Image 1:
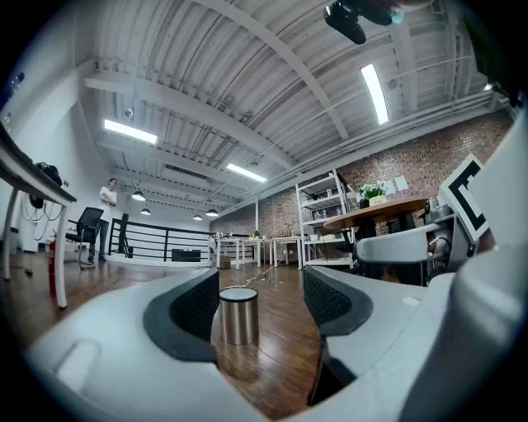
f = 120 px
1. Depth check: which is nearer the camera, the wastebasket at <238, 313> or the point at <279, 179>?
The wastebasket at <238, 313> is nearer the lens.
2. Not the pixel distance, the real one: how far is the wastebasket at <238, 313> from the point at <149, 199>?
approx 6.65 m
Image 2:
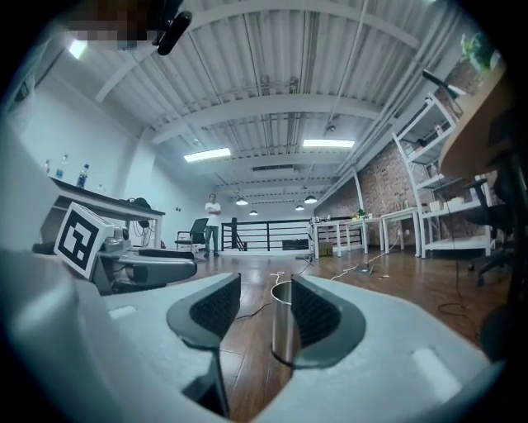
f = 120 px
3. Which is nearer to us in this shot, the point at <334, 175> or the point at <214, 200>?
The point at <214, 200>, it seems.
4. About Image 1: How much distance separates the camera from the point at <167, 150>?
Depth: 2.73 m.
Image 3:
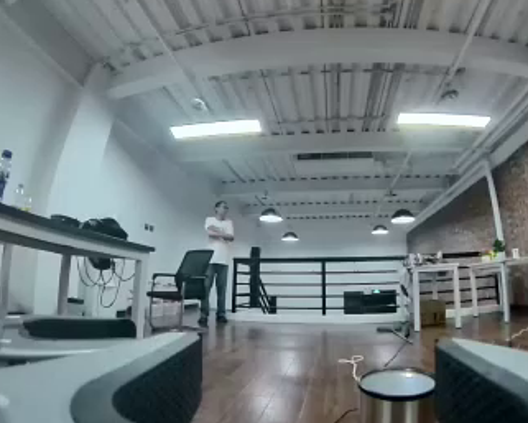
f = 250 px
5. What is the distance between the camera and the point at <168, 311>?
Depth: 3.77 m.
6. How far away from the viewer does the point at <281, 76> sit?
Approximately 2.82 m.
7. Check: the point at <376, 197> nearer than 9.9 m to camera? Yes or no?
yes
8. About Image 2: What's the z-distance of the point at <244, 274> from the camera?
About 1.62 m from the camera.
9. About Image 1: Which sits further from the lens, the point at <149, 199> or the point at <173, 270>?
My answer is the point at <149, 199>.
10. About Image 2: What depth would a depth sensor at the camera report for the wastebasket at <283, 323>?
Somewhere near 0.36 m.
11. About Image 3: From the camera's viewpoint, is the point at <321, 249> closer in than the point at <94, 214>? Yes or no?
no
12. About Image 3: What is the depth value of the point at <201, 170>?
Roughly 5.32 m.
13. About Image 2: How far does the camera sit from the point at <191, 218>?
The camera is 3.92 m from the point at <191, 218>.
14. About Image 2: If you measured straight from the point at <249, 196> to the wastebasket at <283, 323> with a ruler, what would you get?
It's about 5.30 m.
